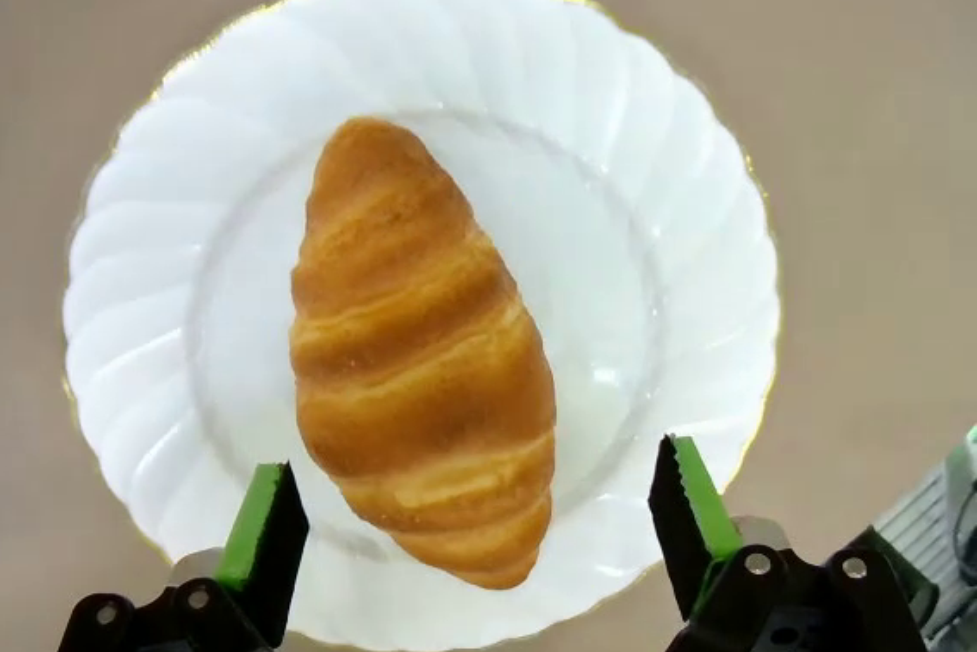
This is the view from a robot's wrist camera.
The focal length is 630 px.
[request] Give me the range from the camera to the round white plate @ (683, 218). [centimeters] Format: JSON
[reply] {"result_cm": 17.5}
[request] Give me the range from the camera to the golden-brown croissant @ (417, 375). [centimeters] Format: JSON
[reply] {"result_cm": 14.5}
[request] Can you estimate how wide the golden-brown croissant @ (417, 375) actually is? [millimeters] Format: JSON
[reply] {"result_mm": 66}
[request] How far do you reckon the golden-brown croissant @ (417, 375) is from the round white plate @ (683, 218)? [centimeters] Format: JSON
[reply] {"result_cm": 9.4}
